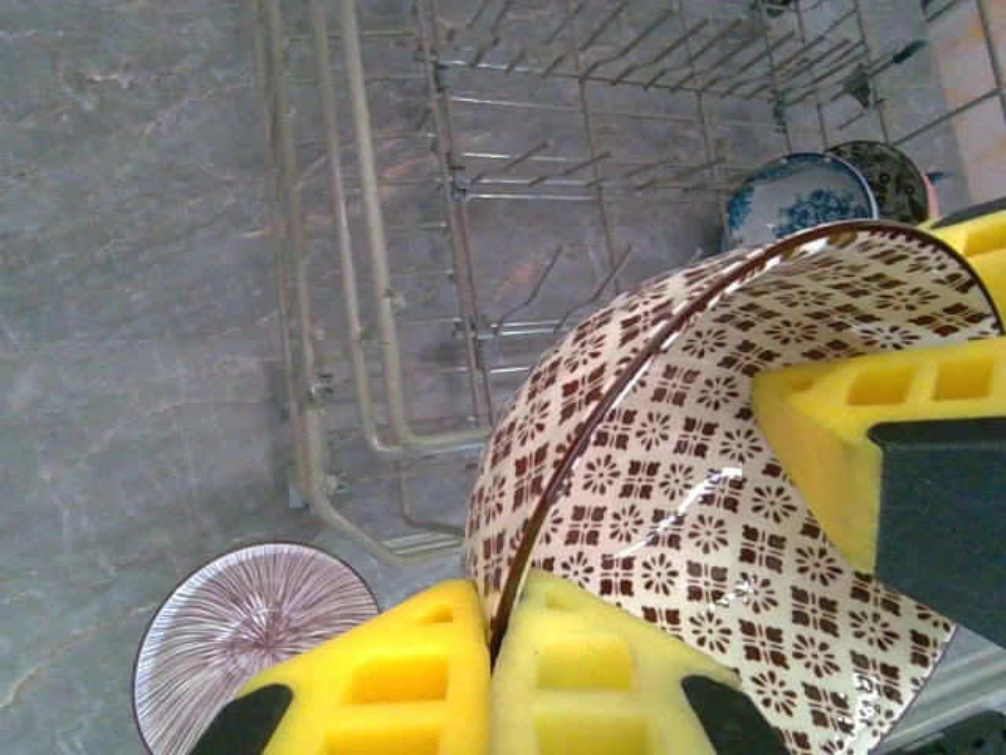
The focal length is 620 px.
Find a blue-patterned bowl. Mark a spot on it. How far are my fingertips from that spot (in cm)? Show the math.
Where the fingertips would meet: at (503, 608), depth ≈ 9.4 cm
Blue-patterned bowl: at (805, 189), depth ≈ 46.6 cm
Forward = object depth - fingertip depth = 46.6 - 9.4 = 37.2 cm
Right of the fingertips ≈ 23.4 cm
Down from the fingertips ≈ -17.8 cm
Total distance = √(forward² + right² + down²) = √(37.2² + 23.4² + (-17.8)²) = 47.4 cm
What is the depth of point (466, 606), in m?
0.080
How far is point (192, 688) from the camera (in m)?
0.305
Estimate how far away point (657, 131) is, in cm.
51.7
